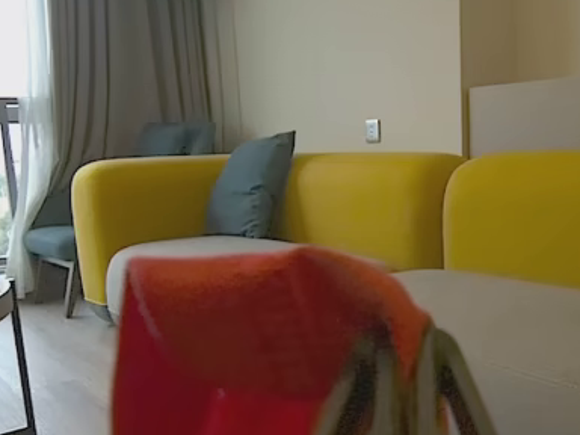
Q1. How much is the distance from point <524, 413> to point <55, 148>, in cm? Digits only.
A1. 290.8

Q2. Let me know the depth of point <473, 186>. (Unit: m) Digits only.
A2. 1.990

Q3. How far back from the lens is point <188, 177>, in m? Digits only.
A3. 3.016

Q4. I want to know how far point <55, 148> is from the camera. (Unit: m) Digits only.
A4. 3.586

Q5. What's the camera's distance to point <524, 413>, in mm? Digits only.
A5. 1114

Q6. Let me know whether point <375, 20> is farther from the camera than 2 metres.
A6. Yes

